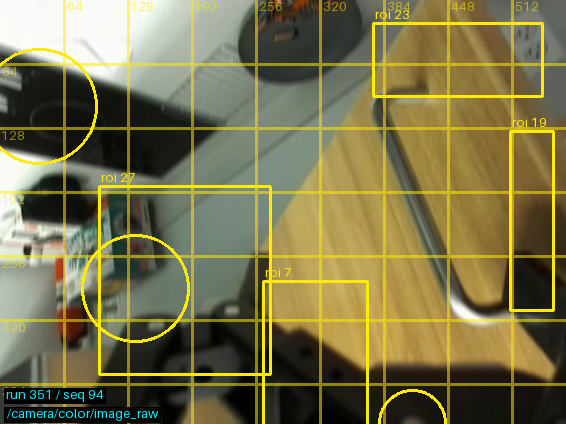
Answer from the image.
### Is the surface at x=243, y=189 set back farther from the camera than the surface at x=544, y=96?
Yes.

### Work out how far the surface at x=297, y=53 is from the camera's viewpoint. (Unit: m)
0.933 meters.

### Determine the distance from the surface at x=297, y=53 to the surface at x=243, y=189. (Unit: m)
0.377 meters.

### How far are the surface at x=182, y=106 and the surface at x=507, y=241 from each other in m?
0.954 meters.

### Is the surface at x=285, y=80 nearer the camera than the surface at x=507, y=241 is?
No.

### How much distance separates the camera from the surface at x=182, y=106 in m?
1.026 meters.

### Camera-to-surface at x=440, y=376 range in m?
0.092 meters.

